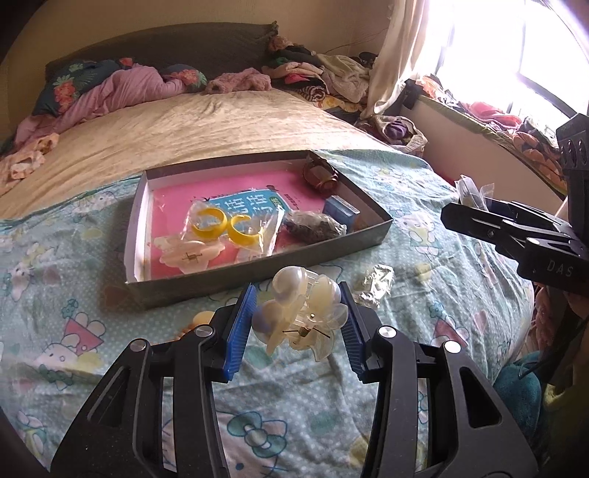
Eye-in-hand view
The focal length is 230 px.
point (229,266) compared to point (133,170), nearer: point (229,266)
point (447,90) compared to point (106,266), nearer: point (106,266)
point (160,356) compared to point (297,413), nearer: point (160,356)
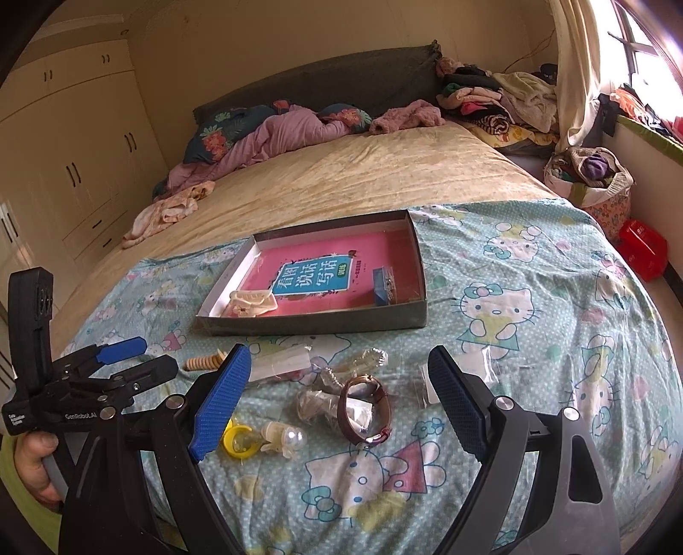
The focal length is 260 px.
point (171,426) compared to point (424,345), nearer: point (171,426)
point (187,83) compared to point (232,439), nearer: point (232,439)
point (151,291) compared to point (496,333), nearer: point (496,333)
